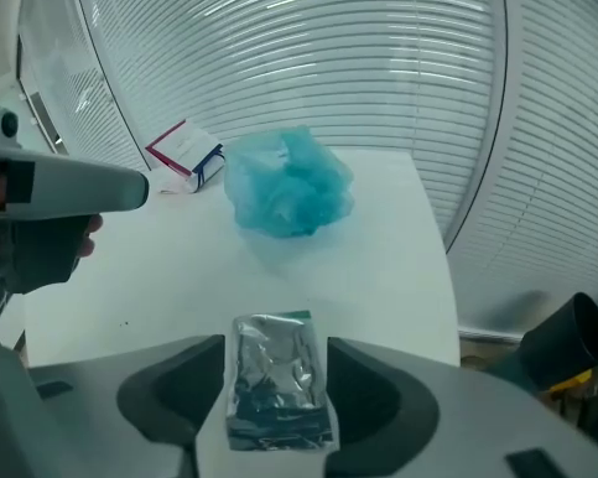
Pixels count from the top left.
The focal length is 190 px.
The spot at x=337, y=276 is how far from the camera? No need to be exact.
Answer:
15 centimeters
Of the two, the spot at x=221, y=233 and the spot at x=394, y=342, which is closest to the camera?
Answer:
The spot at x=394, y=342
How far into the scene is the spot at x=125, y=278, counting from the camera? No need to be exact.
Answer:
18 centimeters
Estimate how far from the lens the spot at x=190, y=242 is. No need to be exact.
Answer:
21 centimeters
Looking at this photo, what's the depth of the spot at x=336, y=178? No need to be exact.
Answer:
19 centimeters
